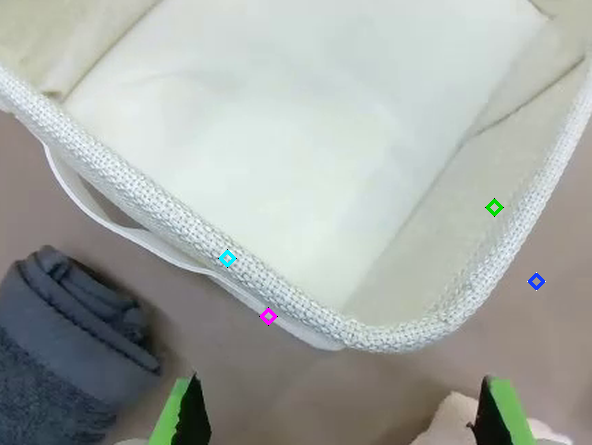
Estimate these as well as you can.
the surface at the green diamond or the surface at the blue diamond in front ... The surface at the green diamond
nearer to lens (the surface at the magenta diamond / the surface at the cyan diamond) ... The surface at the cyan diamond
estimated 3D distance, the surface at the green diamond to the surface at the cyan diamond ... 7.6cm
